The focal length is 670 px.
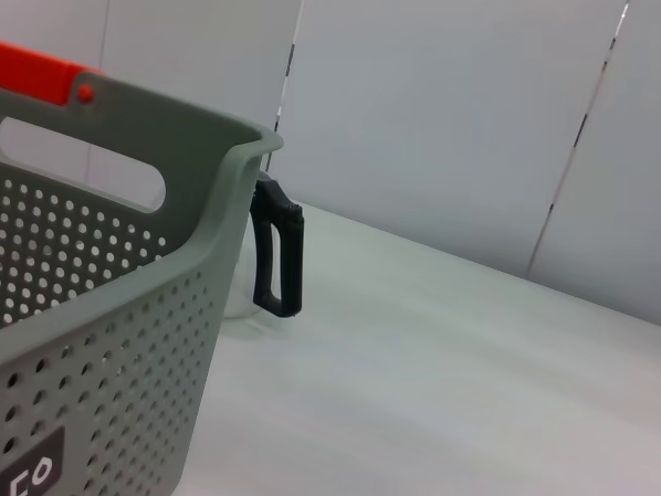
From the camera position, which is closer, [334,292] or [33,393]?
[33,393]

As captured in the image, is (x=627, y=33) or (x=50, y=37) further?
(x=627, y=33)

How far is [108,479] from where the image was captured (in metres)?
0.25

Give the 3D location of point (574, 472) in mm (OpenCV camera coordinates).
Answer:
(170, 157, 474)

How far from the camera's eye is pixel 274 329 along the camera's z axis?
56.2 centimetres

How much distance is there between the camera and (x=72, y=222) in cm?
37.1

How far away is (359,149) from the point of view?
0.92 metres

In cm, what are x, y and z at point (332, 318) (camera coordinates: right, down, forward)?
(0.2, 6.5, 61.2)

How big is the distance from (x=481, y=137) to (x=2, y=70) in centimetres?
62.9

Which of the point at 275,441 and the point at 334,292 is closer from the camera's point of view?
the point at 275,441

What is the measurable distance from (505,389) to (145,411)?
378 mm

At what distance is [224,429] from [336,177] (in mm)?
568

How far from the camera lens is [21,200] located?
37.7cm

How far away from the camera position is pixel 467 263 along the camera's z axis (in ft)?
2.87

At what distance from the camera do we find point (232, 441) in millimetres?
408

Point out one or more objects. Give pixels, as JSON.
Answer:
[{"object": "kettle handle", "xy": [277, 259]}]

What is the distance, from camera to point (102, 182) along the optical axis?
636mm

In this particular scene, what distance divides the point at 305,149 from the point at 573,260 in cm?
38.5
